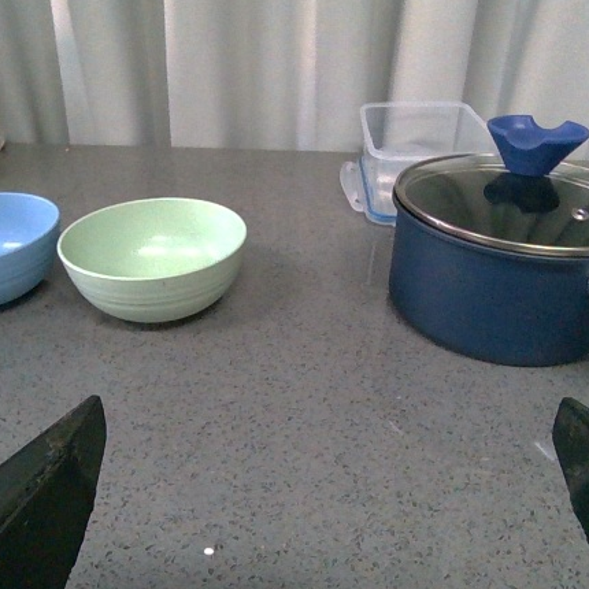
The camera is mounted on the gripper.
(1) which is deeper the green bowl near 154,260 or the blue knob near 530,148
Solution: the green bowl
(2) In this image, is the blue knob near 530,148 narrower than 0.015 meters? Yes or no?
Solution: no
